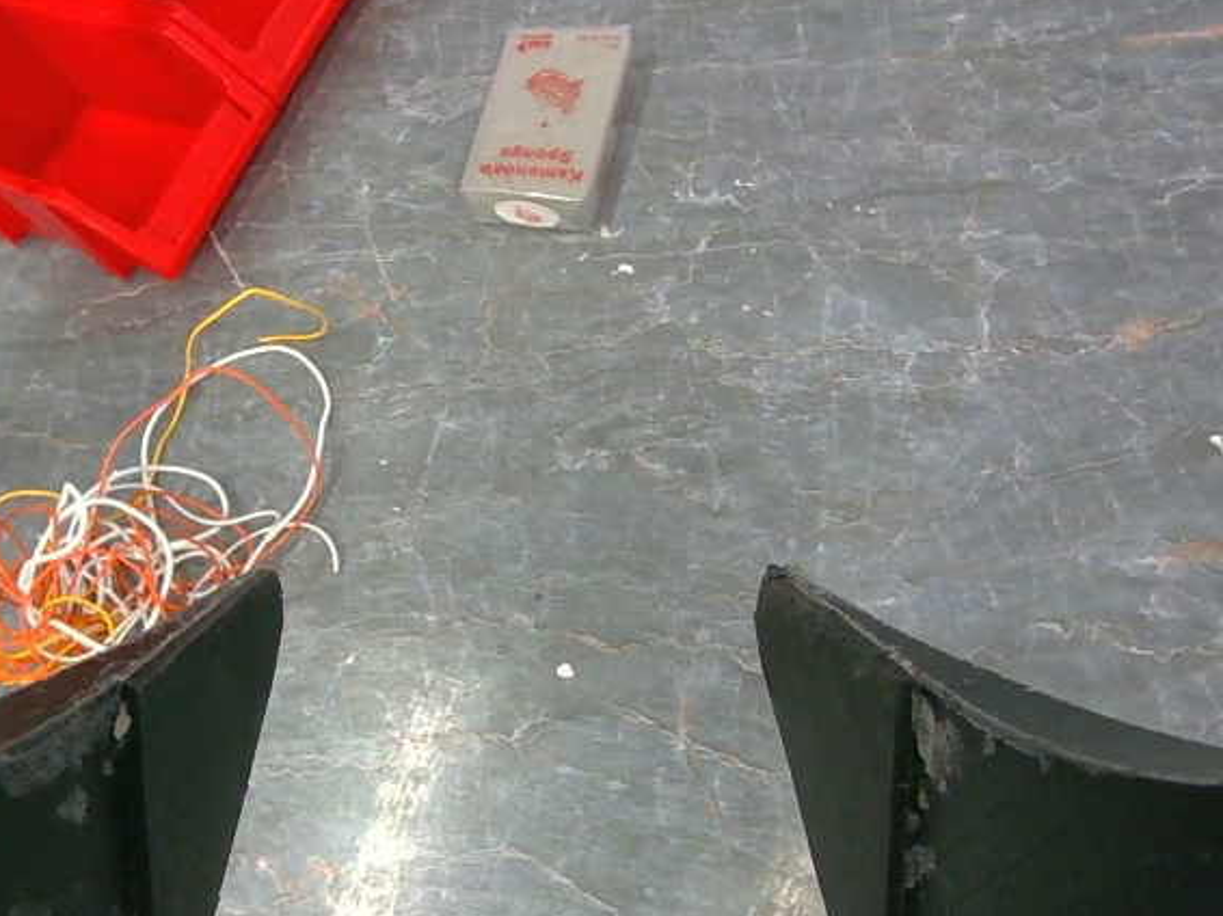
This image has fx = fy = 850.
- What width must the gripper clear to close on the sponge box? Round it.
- 3 inches
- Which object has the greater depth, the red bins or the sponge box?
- The red bins
